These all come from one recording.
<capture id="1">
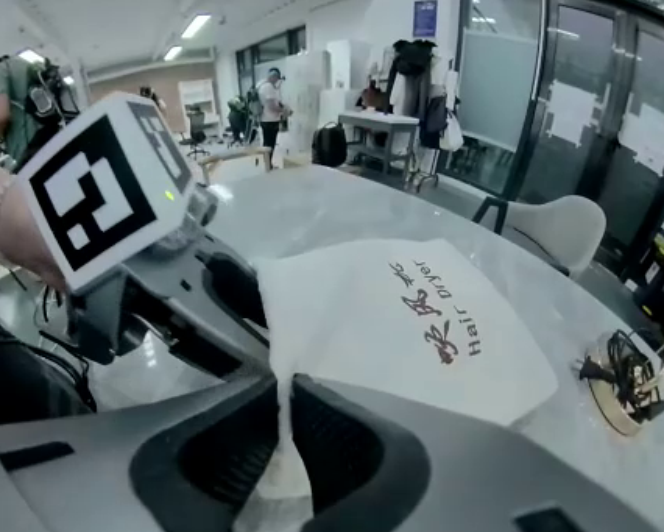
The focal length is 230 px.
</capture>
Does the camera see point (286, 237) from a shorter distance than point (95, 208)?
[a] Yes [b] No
b
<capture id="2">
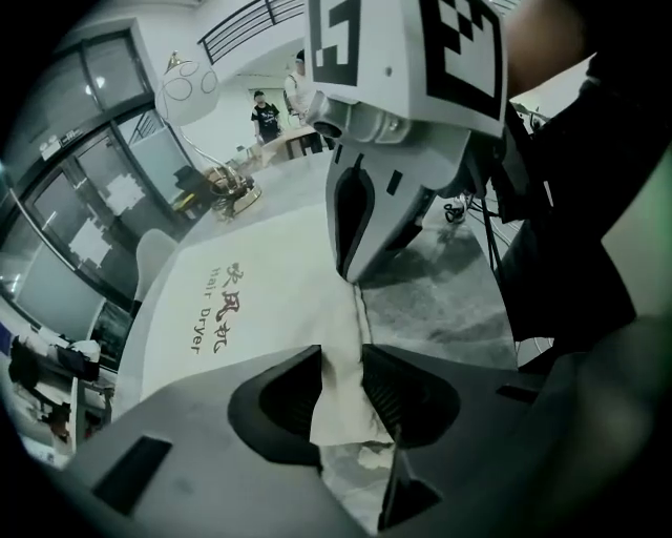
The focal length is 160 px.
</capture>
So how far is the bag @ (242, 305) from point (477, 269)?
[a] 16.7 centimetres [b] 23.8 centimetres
b
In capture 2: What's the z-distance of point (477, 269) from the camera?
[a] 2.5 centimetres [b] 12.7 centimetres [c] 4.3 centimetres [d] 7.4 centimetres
b
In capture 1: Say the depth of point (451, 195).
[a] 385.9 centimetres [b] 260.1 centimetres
b
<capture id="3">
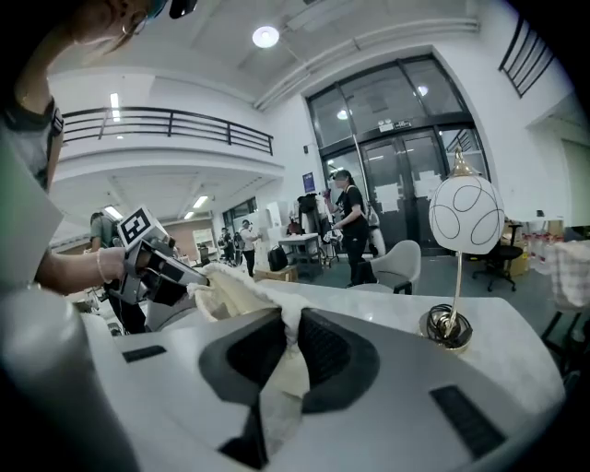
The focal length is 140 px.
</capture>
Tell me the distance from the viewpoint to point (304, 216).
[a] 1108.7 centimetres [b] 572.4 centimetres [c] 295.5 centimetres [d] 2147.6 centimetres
c
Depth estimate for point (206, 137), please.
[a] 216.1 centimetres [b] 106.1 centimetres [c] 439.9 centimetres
a
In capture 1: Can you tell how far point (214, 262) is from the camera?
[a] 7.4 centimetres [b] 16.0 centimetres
b
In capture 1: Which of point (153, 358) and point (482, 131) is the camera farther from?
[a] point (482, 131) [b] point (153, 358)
a
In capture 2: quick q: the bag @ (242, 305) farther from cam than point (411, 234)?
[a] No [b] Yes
b
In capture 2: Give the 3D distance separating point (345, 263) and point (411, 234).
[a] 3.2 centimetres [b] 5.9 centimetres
b
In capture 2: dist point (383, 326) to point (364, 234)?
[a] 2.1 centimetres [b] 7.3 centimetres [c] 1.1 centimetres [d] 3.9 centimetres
b
